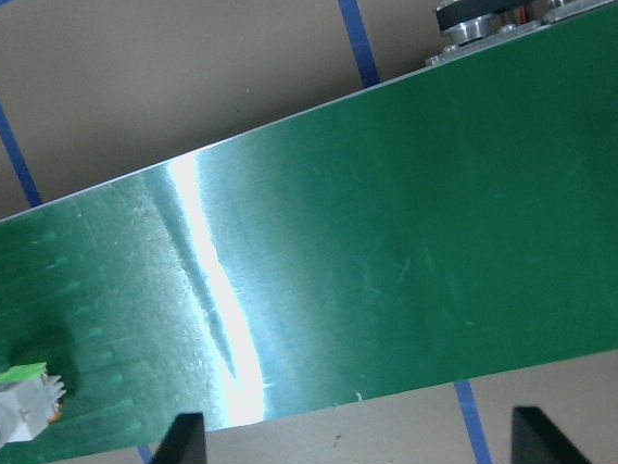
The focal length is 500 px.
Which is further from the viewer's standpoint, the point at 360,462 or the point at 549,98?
the point at 360,462

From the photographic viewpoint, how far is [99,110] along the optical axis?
32.2cm

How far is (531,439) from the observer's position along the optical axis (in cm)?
13.0

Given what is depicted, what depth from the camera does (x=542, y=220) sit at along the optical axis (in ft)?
0.725

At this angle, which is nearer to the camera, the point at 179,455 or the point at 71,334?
the point at 179,455

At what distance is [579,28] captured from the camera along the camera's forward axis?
200 millimetres

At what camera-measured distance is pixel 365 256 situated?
0.241m

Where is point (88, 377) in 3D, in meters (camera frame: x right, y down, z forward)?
(-0.126, 0.083, 0.288)

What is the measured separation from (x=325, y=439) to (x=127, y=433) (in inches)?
5.29

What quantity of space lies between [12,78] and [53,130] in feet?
0.137

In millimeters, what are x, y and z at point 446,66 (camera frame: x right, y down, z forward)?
(59, -70, 213)

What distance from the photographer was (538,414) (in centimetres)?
13.5

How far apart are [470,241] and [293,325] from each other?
0.097 m

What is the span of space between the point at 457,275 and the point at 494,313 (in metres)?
0.025

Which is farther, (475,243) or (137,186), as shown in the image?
(137,186)

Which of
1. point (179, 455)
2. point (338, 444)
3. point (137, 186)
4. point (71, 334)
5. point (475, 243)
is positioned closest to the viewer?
point (179, 455)

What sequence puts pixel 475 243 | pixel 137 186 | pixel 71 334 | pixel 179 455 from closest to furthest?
pixel 179 455, pixel 475 243, pixel 137 186, pixel 71 334

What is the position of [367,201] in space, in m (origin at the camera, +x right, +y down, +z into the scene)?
(0.027, -0.014, 0.234)

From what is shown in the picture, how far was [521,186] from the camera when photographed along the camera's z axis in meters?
0.219

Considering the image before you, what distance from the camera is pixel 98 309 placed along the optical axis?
0.276 m

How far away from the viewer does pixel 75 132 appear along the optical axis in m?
0.329

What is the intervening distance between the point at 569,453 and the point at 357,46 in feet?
0.764

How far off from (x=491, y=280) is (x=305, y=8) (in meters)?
0.181
